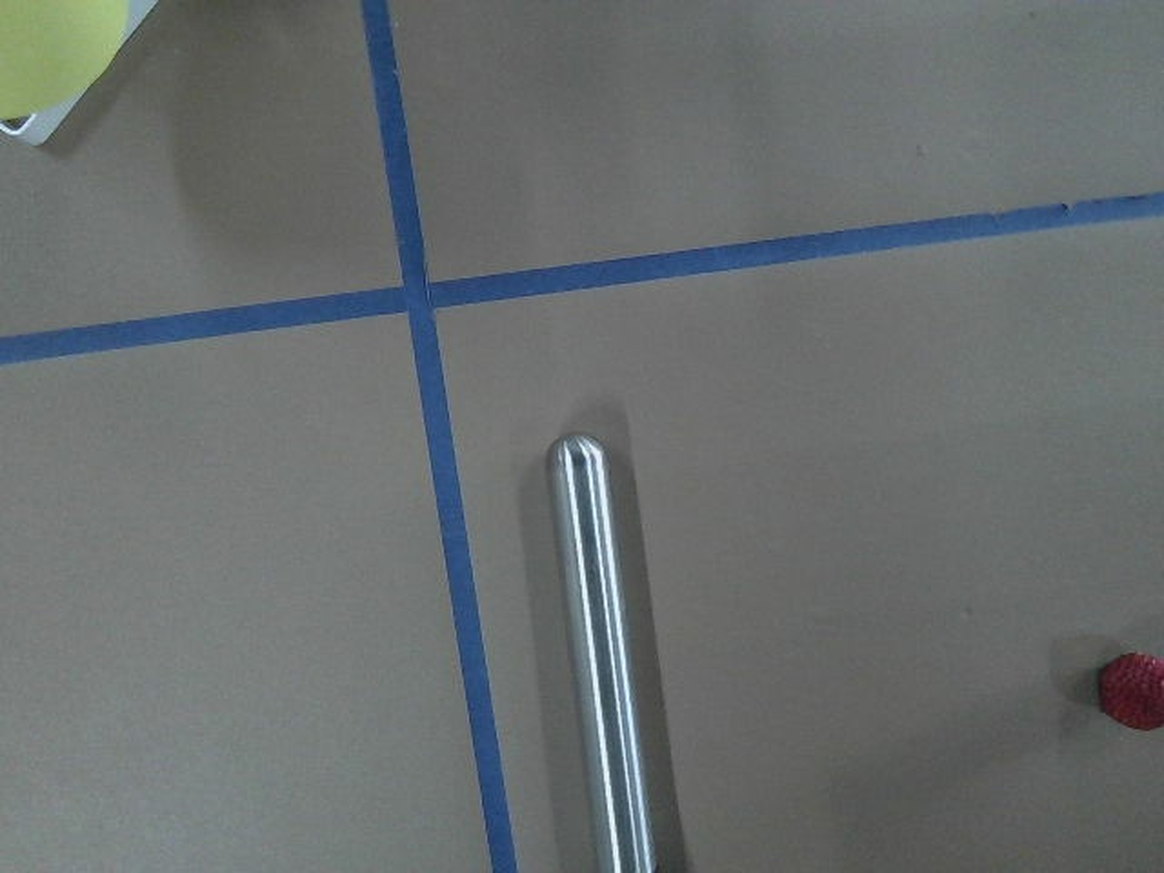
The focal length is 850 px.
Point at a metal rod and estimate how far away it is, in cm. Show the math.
Pixel: (579, 477)
Edges: (573, 658), (627, 651)
Size in the image = sqrt((627 - 573)^2 + (658 - 651)^2) = 54 px
Physical size ≈ 2.1 cm
Depth = focal length * physical size / size in the image = 850 * 2.1 / 54 = 33.1 cm
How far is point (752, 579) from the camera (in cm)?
34.4
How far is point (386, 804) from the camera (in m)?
0.336
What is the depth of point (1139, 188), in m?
0.347
